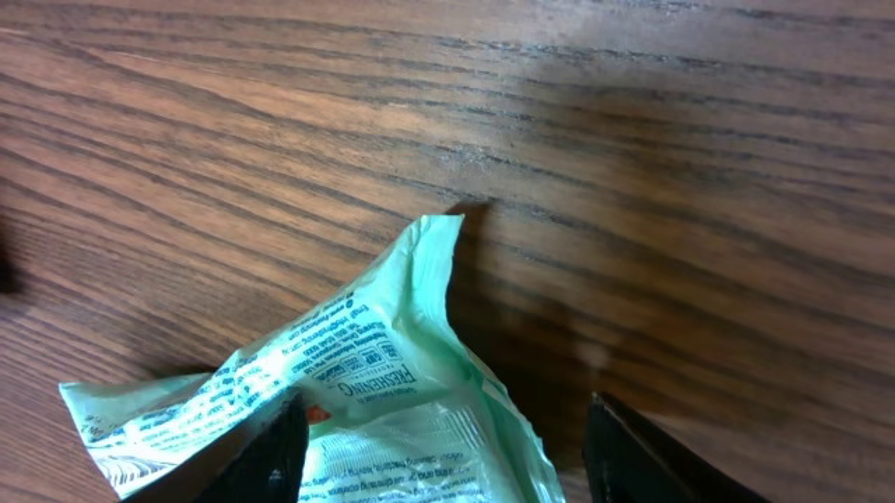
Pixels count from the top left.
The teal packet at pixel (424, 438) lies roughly 0.3 in from the fingertips.
